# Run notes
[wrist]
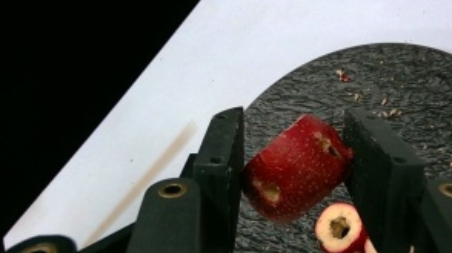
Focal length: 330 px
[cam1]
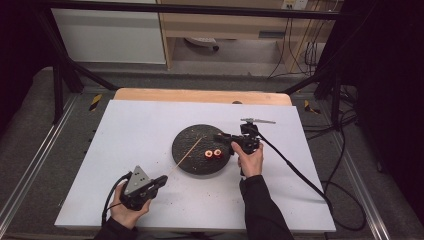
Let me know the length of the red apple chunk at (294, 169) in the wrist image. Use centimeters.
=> Around 3.1 cm long.
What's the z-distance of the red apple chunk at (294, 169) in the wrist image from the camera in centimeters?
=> It's 9.0 cm away.
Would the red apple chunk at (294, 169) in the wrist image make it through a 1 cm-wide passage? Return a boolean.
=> false
